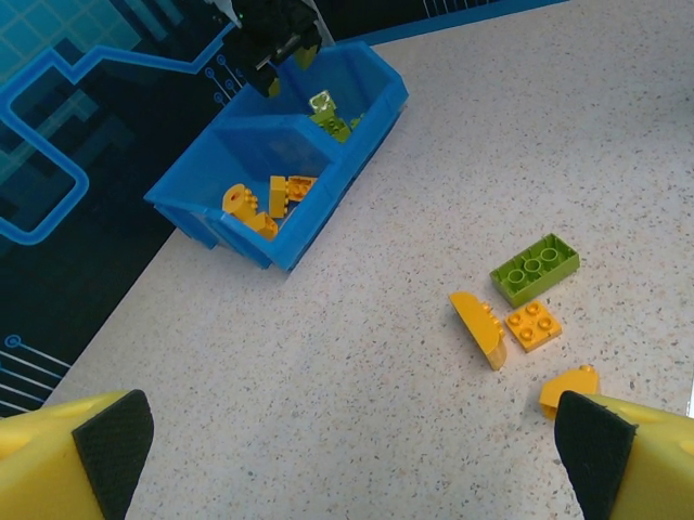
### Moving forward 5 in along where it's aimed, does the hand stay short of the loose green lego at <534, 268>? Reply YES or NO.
YES

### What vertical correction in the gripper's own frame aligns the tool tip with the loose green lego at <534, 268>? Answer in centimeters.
9.5 cm down

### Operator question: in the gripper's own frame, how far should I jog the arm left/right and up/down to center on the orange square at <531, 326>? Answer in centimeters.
14.0 cm to the right and 12.5 cm down

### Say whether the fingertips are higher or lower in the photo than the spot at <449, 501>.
Higher

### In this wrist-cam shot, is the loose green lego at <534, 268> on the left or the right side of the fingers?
Right

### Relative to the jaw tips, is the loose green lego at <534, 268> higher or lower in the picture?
Higher

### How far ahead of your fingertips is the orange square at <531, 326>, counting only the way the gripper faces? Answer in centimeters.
Roughly 20.6 cm

